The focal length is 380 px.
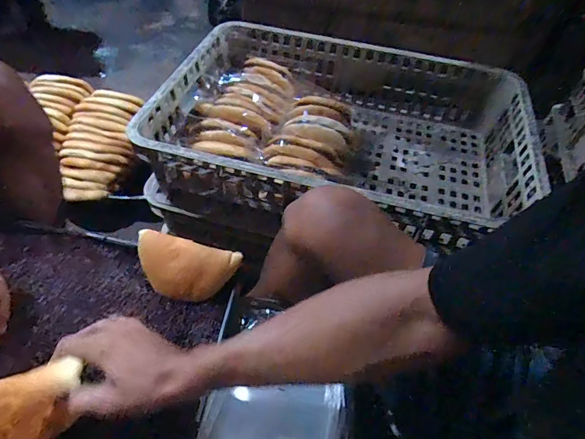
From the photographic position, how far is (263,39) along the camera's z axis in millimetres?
795

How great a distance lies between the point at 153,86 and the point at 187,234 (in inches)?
48.60

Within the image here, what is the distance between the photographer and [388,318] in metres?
0.302

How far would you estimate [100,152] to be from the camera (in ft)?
3.096

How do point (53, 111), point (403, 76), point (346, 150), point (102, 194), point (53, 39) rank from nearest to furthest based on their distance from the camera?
1. point (346, 150)
2. point (403, 76)
3. point (102, 194)
4. point (53, 111)
5. point (53, 39)

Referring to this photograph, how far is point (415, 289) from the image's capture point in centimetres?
29.6

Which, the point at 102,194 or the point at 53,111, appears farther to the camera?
the point at 53,111

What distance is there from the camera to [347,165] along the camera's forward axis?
0.692 m

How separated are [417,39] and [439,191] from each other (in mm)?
390

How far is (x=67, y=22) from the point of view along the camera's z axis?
5.420 feet

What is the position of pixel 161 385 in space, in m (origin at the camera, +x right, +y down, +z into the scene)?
(-0.117, 0.148, 0.335)

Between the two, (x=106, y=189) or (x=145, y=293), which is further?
(x=106, y=189)

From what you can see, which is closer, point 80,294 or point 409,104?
point 80,294

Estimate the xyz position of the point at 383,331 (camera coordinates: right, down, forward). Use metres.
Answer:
(0.074, 0.091, 0.304)

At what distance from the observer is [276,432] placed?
41.5cm

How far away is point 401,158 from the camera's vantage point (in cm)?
76.3

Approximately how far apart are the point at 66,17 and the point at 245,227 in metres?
1.621

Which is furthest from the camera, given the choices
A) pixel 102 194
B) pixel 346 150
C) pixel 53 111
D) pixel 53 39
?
pixel 53 39

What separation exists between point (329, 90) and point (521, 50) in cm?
43.6

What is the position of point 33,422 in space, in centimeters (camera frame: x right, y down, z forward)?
(-23.3, 18.2, 33.7)

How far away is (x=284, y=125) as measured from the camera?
694 mm

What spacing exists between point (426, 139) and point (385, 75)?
0.539 feet

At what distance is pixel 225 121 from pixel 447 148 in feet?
1.533
